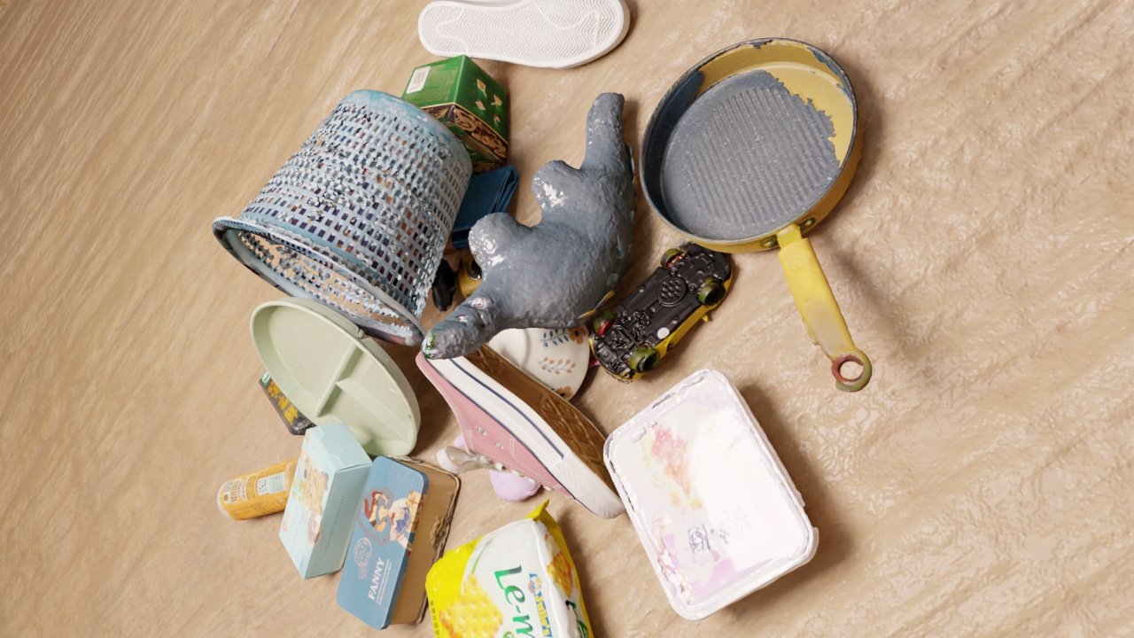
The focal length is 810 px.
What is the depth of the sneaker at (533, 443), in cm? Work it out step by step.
Edge pixels: (416, 364), (624, 507)
Real size across the line of sight ~ 23.2 cm
Size in the image = sqrt((624 - 416)**2 + (507 - 364)**2) = 252 px
Distance = focal length * real size / size in the image = 810 * 23.2 / 252 = 74.6 cm
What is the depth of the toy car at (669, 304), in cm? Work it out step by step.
Edge pixels: (601, 367), (724, 253)
Real size across the line of sight ~ 15.5 cm
Size in the image = sqrt((724 - 601)**2 + (367 - 253)**2) = 168 px
Distance = focal length * real size / size in the image = 810 * 15.5 / 168 = 74.7 cm
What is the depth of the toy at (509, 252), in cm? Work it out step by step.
Edge pixels: (627, 144), (424, 357)
Real size across the line of sight ~ 27.5 cm
Size in the image = sqrt((627 - 424)**2 + (357 - 144)**2) = 294 px
Distance = focal length * real size / size in the image = 810 * 27.5 / 294 = 75.8 cm
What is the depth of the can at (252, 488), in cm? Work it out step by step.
Edge pixels: (216, 501), (293, 476)
Real size across the line of sight ~ 10.2 cm
Size in the image = sqrt((293 - 216)**2 + (501 - 476)**2) = 81 px
Distance = focal length * real size / size in the image = 810 * 10.2 / 81 = 102.0 cm
